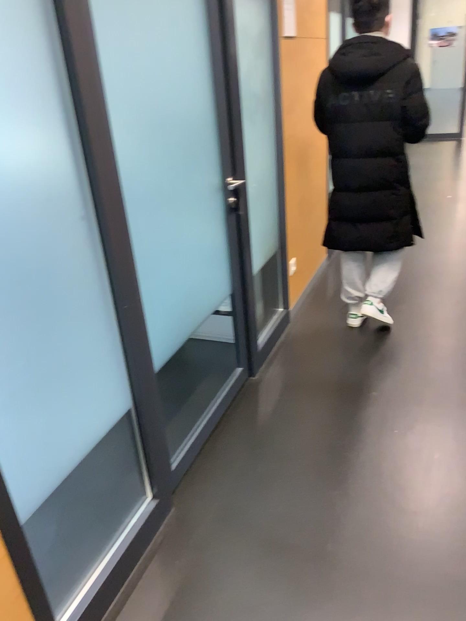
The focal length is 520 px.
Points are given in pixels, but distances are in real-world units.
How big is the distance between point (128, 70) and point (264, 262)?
1.48m

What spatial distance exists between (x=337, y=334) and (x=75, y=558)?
6.05ft

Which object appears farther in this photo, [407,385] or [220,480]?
[407,385]

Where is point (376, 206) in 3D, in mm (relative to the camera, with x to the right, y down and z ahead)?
(748, -506, 2672)

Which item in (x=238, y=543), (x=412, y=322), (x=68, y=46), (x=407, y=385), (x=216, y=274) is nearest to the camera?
(x=68, y=46)

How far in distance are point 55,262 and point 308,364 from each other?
177cm

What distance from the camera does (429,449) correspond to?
81.8 inches

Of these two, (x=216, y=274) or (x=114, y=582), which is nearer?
(x=114, y=582)

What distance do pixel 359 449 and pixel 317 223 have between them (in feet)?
5.62

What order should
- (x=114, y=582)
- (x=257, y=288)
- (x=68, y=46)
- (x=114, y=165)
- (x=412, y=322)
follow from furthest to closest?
(x=412, y=322), (x=257, y=288), (x=114, y=582), (x=114, y=165), (x=68, y=46)

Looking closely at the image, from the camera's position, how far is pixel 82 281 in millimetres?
1363

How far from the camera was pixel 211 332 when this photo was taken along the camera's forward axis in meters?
3.06

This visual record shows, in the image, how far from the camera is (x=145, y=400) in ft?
5.41

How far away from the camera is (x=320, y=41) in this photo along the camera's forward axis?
3.13 m

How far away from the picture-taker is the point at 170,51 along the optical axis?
1695mm

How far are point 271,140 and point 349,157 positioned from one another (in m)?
0.41

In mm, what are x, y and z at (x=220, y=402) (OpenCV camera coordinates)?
(-51, 460, 2395)

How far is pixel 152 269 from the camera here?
1.72m

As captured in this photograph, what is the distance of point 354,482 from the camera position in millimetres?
1947

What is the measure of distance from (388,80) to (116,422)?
2004 millimetres

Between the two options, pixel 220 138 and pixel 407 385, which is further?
pixel 407 385

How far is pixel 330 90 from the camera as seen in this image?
8.44ft

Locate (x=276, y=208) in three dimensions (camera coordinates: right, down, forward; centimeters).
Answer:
(24, -51, 278)
